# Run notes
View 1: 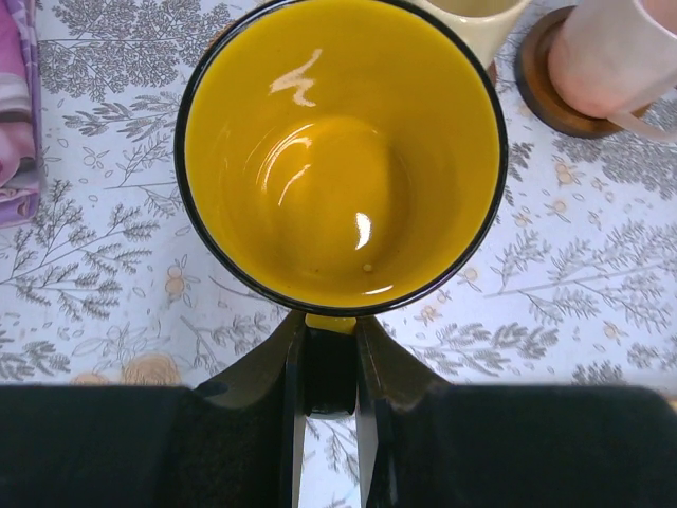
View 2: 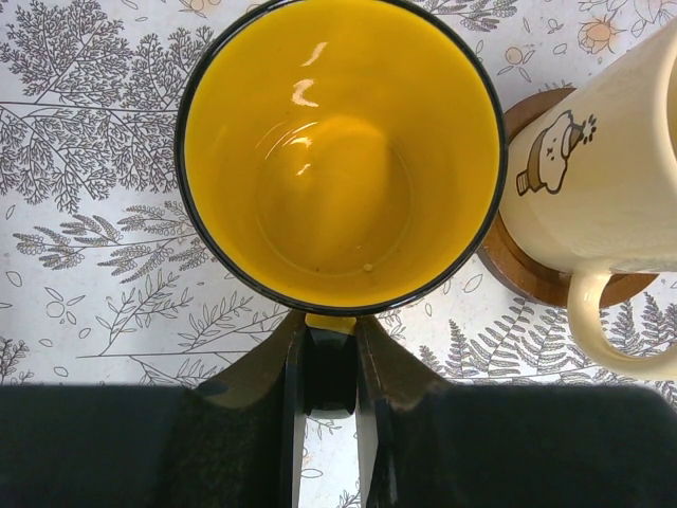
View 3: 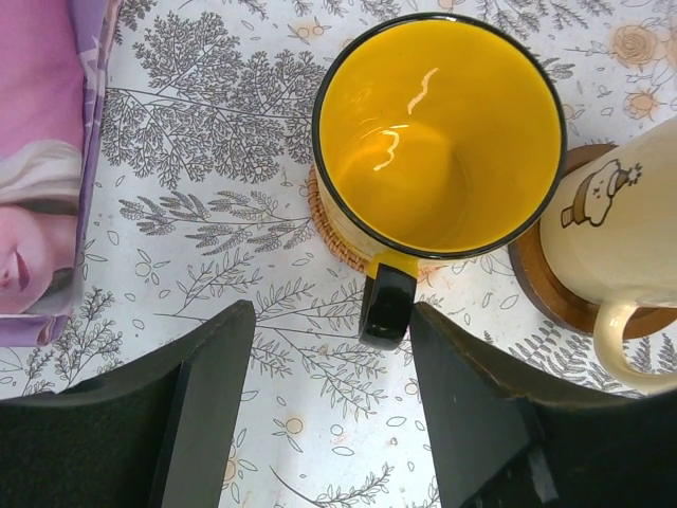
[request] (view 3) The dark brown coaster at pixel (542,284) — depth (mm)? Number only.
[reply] 220
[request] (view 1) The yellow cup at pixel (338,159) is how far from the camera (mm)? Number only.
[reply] 152
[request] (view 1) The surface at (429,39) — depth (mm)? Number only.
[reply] 111
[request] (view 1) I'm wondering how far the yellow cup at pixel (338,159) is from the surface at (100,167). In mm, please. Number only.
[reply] 224
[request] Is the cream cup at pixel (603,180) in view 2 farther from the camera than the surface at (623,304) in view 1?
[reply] No.
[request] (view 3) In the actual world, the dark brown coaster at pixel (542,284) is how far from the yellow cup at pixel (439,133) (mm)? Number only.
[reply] 97
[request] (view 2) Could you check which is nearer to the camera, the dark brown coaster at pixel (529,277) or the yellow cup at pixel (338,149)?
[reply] yellow cup
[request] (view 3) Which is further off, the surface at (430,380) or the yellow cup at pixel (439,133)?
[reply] yellow cup at pixel (439,133)
